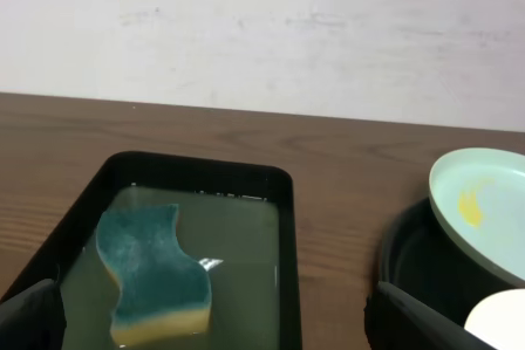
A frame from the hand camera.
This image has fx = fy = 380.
Does sliding the sponge across to the plate at (509, 200) bring it closer to the camera or take it farther from the camera?
Farther
Seen from the wrist camera, is moving the plate at (509, 200) toward the sponge a move to the right or to the left?
Left
In the image, is the plate at (509, 200) down or up with respect to the sponge?
Up
